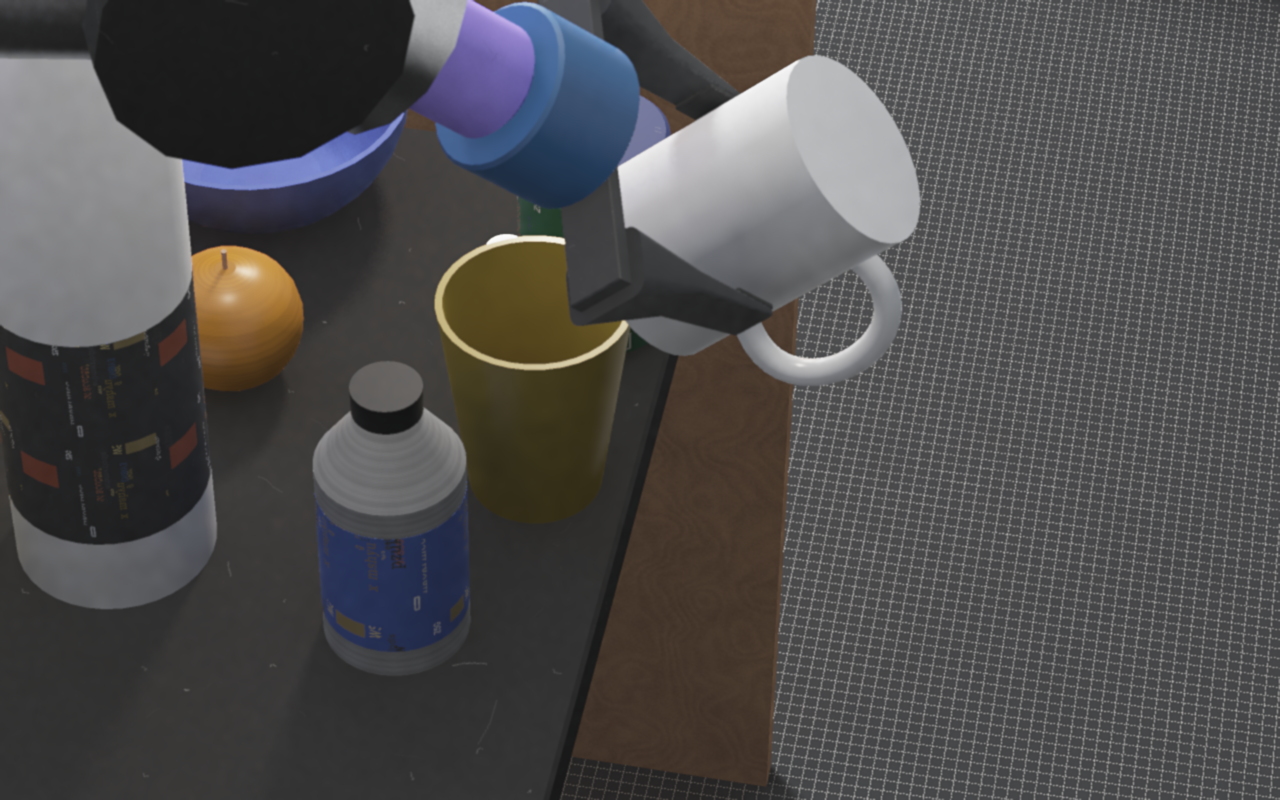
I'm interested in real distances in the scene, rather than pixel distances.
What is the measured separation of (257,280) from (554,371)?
0.18m

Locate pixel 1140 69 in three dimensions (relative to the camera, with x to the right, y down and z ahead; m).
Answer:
(0.428, -0.283, 3.109)

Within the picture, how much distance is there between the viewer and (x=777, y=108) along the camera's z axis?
1.25 meters

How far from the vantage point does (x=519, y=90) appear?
3.877ft

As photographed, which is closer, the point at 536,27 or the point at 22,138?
the point at 536,27

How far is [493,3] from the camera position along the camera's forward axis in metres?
2.10

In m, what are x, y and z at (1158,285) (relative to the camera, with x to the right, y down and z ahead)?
(0.415, -0.092, 2.909)

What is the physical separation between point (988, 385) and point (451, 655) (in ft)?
4.32

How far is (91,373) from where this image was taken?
147.9cm

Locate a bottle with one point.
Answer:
[392, 528]

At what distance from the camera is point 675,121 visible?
2.13m

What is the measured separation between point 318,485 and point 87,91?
19.6 cm

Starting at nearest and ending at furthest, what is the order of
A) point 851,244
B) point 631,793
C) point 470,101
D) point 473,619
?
point 470,101, point 851,244, point 473,619, point 631,793

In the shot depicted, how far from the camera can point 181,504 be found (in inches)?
61.22

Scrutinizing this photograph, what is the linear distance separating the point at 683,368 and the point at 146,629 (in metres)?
0.75

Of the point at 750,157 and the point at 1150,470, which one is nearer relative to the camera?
the point at 750,157

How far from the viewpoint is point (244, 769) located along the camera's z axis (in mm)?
1511

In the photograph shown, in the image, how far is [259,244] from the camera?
5.743 ft
